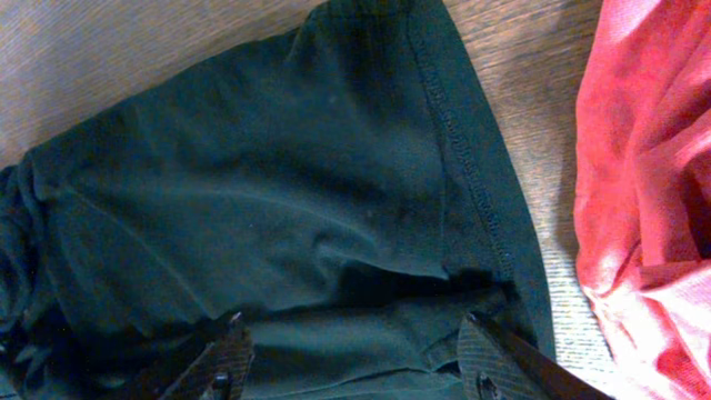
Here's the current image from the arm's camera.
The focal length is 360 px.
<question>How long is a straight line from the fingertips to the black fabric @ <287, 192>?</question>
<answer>Approx. 11.5 centimeters</answer>
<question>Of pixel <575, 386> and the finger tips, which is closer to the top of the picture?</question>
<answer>The finger tips</answer>
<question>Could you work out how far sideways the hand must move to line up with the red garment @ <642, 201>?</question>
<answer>Right 8.4 centimeters</answer>
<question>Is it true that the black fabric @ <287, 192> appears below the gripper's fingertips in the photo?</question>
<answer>No</answer>
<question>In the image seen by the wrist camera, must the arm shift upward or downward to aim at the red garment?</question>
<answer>Up</answer>
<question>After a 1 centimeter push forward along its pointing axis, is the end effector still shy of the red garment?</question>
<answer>Yes</answer>
